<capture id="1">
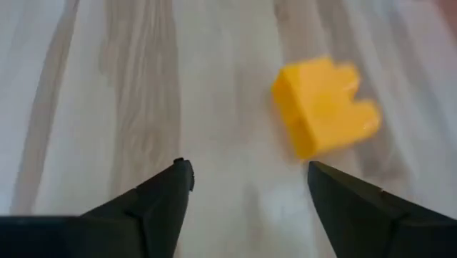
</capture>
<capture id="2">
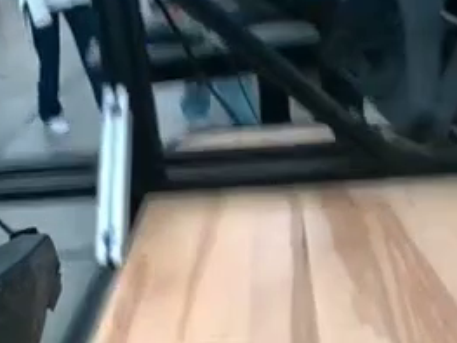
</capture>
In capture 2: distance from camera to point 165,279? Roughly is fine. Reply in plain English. Somewhere near 0.41m.
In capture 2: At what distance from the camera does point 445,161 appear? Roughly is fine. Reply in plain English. It's 0.51m away.
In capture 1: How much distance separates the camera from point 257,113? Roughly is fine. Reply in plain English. Somewhere near 0.18m.
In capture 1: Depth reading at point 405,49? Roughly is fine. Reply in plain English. Approximately 0.22m.
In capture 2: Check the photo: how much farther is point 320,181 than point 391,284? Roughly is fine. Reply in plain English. Point 320,181 is farther by 0.15m.
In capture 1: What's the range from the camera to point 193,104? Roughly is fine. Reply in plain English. The depth is 0.18m.
